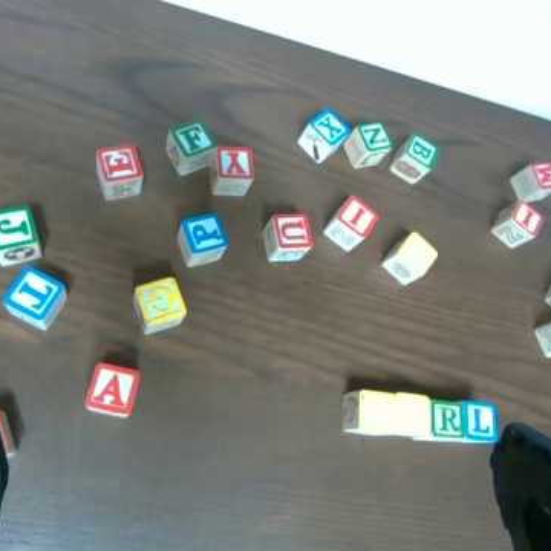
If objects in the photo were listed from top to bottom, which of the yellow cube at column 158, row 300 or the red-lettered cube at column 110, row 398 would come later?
the red-lettered cube
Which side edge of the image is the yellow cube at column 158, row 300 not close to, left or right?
right
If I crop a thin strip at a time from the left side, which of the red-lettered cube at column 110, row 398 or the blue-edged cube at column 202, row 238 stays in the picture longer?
the blue-edged cube
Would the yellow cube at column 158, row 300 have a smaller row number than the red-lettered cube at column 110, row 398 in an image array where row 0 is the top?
yes
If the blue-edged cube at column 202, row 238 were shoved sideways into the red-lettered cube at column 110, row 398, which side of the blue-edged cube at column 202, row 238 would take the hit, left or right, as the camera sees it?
left
